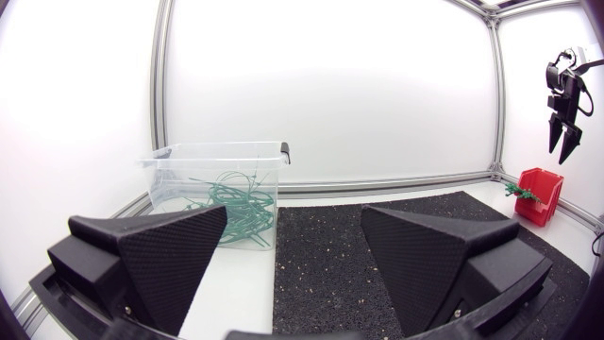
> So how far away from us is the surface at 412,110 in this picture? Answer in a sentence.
Looking through the camera, the surface at 412,110 is about 616 mm away.
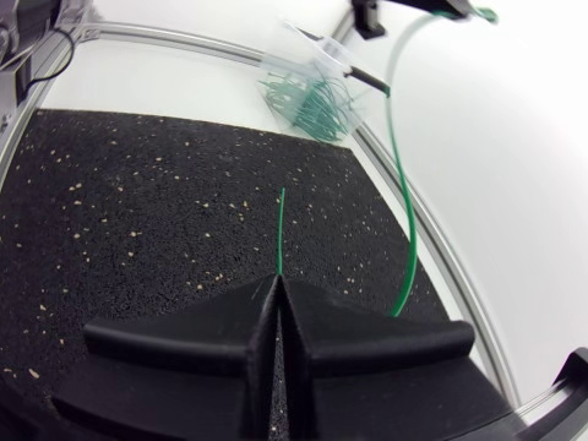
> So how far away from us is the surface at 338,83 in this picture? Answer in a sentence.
Looking through the camera, the surface at 338,83 is about 505 mm away.
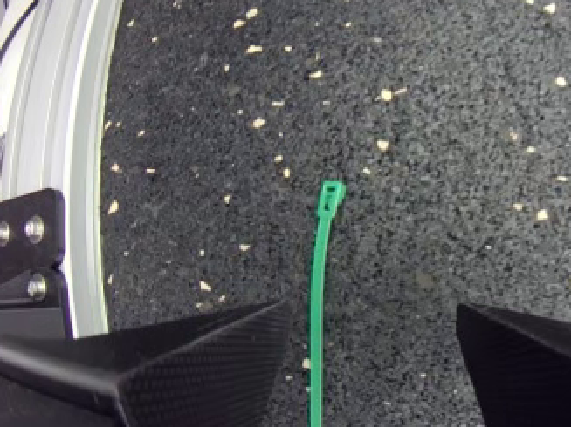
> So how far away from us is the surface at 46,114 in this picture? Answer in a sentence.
Looking through the camera, the surface at 46,114 is about 202 mm away.
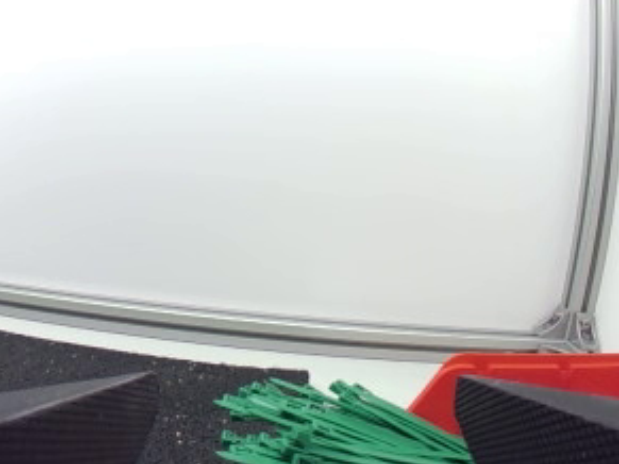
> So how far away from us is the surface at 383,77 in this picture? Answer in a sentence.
Looking through the camera, the surface at 383,77 is about 591 mm away.
